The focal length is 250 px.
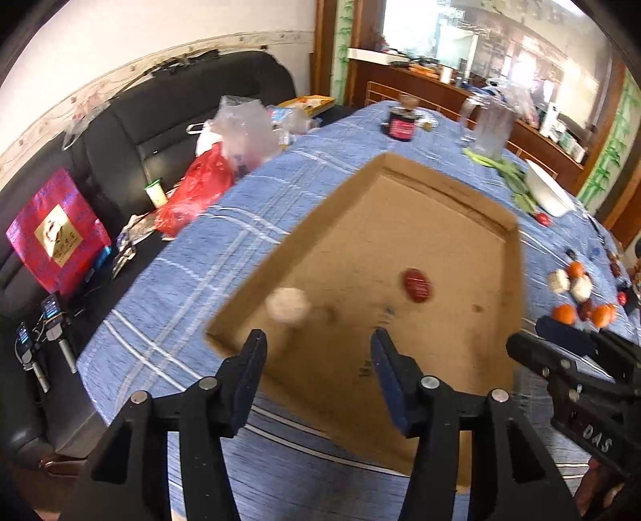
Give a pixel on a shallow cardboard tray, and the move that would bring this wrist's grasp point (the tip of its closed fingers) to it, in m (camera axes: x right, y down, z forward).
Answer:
(448, 188), offset (0.165, -0.139, 0.141)

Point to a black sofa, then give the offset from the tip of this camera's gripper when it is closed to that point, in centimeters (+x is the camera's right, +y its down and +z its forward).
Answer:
(168,116), offset (-57.6, -61.9, 54.2)

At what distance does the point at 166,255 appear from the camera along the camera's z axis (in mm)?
205

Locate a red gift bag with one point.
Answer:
[55, 232]

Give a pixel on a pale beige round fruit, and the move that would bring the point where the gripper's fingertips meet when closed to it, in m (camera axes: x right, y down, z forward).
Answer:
(287, 304), offset (-0.022, -0.010, 0.041)

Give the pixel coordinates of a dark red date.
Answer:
[418,283]

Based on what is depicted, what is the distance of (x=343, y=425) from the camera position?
0.142 meters

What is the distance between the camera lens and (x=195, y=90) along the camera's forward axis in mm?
704

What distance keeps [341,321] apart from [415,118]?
1.318 feet

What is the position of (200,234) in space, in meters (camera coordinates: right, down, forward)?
(-0.118, -0.036, 0.224)

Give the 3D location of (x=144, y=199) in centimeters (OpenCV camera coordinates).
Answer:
(-64.5, -25.8, 71.1)

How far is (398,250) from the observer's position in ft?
0.769

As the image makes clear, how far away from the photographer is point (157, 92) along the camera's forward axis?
1.958 ft

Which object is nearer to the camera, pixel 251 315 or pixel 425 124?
pixel 251 315

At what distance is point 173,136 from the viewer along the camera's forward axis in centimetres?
72.0

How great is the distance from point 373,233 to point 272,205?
112 millimetres

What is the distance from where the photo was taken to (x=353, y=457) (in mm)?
129

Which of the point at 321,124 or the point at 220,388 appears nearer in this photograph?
the point at 220,388

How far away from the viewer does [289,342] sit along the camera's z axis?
0.176 m

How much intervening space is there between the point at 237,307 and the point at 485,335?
0.214m

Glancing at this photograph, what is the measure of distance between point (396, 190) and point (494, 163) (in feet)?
0.971

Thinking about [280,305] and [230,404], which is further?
[280,305]
